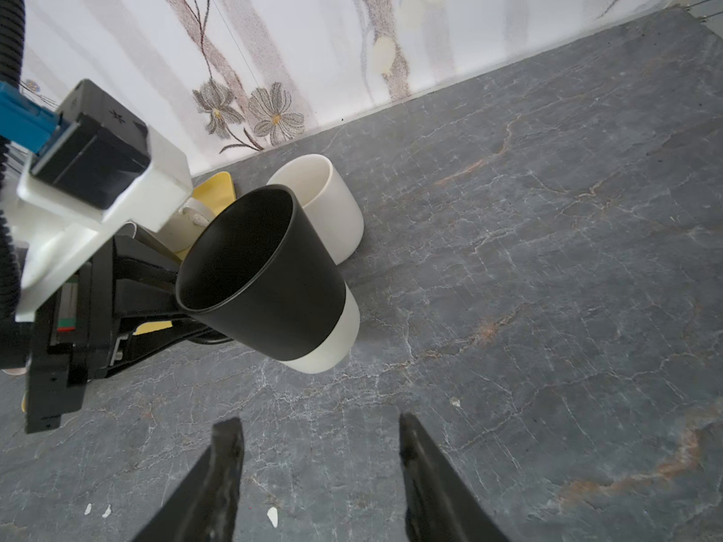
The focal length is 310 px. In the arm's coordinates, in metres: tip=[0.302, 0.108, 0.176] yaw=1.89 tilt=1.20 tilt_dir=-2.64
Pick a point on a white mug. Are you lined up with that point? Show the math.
White mug: at (329, 204)
Where the gripper would land if lowered straight down: (422, 486)
Error right in the image ≈ -0.026 m
Error up in the image ≈ 0.201 m
Image right, in the arm's axes = (cos(yaw), sin(yaw)) = (cos(1.89), sin(1.89)) = (-0.314, 0.949)
Image up, in the arm's axes = (-sin(yaw), cos(yaw)) = (-0.949, -0.314)
Move = error right × image right + error up × image up = -0.026 × (-0.314, 0.949) + 0.201 × (-0.949, -0.314) = (-0.183, -0.088) m
New position = tip + move = (0.302, 0.108) + (-0.183, -0.088) = (0.119, 0.020) m
Length of the move = √((-0.183)² + (-0.088)²) = 0.203 m
Lined up (within 0.02 m)? 0.203 ≥ 0.02, so no
